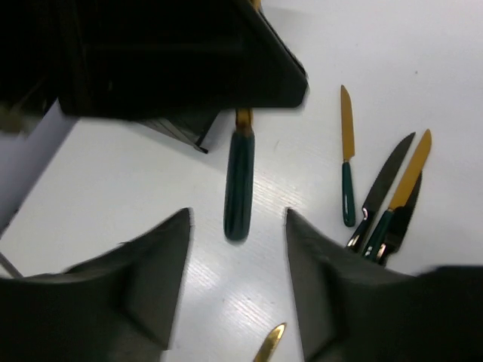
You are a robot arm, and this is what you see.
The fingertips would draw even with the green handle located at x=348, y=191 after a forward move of 14.2 cm.
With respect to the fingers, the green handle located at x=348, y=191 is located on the right.
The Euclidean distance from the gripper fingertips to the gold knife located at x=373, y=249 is 25.0 cm.
